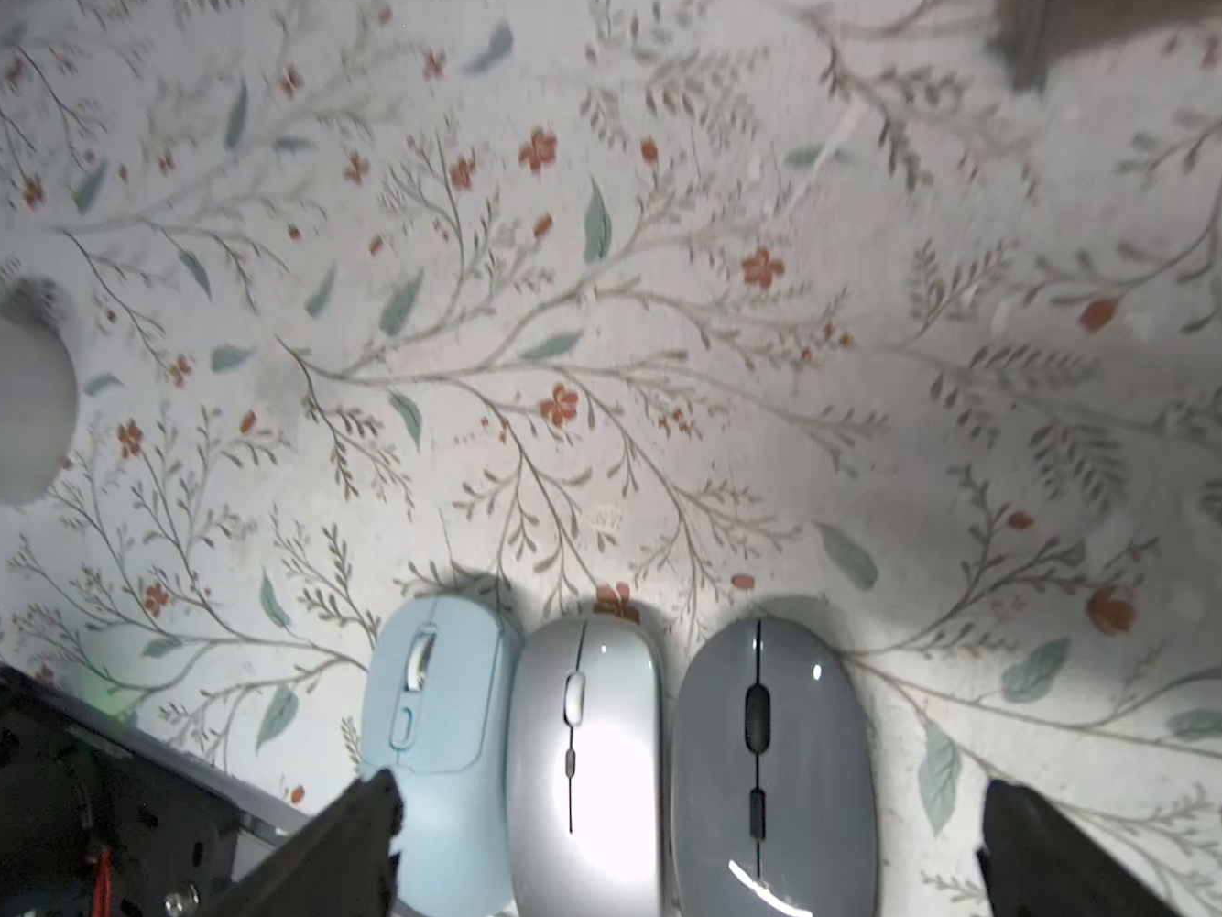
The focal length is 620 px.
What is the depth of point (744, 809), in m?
0.18
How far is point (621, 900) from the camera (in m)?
0.20
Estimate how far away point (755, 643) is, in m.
0.19
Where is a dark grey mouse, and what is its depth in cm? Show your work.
Location: (774, 796)
Edge pixels: (671, 830), (875, 811)
Span in the image = √((875 - 671)² + (830 - 811)²) = 205 px
Physical span ≈ 6.1 cm
Distance from the camera = focal length × physical span / span in the image = 620 × 6.1 / 205 = 18.4 cm
